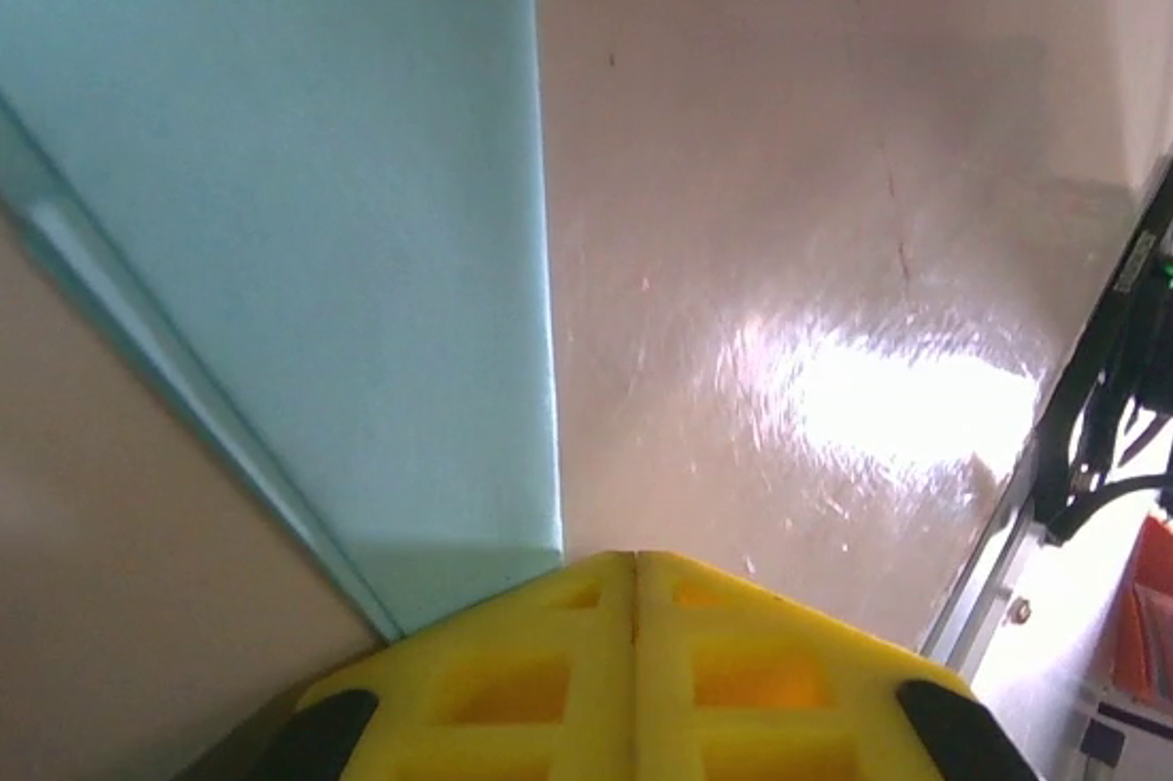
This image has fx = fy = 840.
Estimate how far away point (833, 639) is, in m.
0.07
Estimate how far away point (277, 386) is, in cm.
6.1
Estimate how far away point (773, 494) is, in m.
0.13
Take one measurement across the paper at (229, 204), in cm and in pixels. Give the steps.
True size ≈ 4.0 cm
Edge pixels: (15, 215), (543, 188)
Size in the image = √((543 − 15)² + (215 − 188)²) = 529 px
